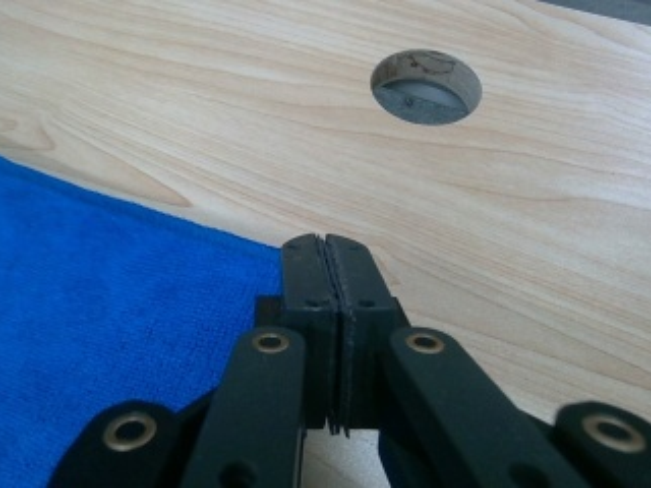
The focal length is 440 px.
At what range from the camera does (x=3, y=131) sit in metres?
0.19

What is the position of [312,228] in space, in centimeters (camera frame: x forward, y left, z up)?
(16.9, 0.5, 0.6)

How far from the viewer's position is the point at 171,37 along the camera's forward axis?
8.69 inches

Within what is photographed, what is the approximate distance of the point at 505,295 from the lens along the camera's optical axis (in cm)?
15.9

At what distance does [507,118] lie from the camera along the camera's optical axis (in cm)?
20.0

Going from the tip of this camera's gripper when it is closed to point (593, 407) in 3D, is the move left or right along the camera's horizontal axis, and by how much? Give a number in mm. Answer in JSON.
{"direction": "right", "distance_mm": 37}

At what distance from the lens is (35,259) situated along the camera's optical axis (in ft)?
0.50

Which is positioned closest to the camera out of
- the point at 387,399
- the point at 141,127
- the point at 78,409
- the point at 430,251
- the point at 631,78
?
the point at 387,399

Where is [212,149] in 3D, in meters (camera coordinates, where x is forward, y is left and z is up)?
(0.185, 0.049, 0.041)

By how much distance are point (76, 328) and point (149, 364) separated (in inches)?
1.18

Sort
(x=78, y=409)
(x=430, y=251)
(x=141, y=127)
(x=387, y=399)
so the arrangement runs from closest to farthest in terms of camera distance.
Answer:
(x=387, y=399) < (x=78, y=409) < (x=430, y=251) < (x=141, y=127)

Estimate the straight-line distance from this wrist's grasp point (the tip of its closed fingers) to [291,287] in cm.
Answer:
2.8

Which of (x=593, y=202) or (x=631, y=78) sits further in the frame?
(x=631, y=78)

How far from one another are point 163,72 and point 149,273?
0.361 feet

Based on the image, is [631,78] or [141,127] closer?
[141,127]

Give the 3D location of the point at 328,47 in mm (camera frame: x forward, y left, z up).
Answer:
(219, -1, 97)

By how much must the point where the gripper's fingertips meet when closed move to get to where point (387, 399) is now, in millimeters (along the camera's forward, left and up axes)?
(-38, -13, -19)

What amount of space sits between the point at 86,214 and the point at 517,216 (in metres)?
0.17

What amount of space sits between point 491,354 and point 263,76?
15.5cm

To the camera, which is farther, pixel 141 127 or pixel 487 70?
pixel 487 70

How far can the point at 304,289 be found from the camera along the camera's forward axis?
0.09 metres

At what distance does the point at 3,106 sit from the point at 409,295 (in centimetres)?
20.3

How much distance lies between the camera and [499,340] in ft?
0.49

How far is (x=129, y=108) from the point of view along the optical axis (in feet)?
0.64

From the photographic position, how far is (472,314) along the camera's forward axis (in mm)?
155

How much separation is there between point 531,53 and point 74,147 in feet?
0.71

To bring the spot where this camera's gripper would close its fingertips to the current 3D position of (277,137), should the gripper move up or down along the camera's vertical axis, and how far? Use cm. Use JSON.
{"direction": "up", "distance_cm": 5.3}
